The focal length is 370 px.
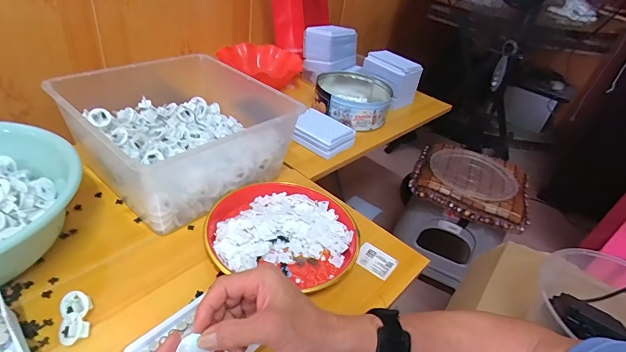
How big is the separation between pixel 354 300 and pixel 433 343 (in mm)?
155

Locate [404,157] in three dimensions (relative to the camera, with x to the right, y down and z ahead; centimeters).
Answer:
(37.9, -7.7, 156.4)

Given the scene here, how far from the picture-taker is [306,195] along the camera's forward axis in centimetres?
61.3

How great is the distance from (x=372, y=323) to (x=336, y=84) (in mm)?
688

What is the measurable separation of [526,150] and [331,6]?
38.08 inches

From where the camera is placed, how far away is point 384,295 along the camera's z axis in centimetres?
51.0

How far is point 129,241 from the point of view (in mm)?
507

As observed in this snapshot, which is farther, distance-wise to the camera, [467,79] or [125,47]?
[467,79]

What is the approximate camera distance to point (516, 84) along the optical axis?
159.2 cm

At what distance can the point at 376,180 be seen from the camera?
1.518m

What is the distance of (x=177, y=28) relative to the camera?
88.8 centimetres

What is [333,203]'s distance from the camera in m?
0.592

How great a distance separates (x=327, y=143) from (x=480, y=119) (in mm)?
1122

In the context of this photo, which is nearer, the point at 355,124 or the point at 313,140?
the point at 313,140

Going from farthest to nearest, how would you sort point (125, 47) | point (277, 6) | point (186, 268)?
point (277, 6) > point (125, 47) > point (186, 268)

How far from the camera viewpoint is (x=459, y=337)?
0.369 m

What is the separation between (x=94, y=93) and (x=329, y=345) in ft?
2.739

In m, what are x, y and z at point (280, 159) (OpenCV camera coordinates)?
(-0.056, -0.028, 0.642)

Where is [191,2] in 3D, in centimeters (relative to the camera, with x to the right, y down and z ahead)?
(-28.7, -40.8, 87.9)

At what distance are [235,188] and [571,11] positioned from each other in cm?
91.5

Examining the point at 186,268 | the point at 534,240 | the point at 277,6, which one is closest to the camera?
the point at 186,268

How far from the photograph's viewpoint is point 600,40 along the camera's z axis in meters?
1.224

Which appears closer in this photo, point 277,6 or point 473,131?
point 277,6
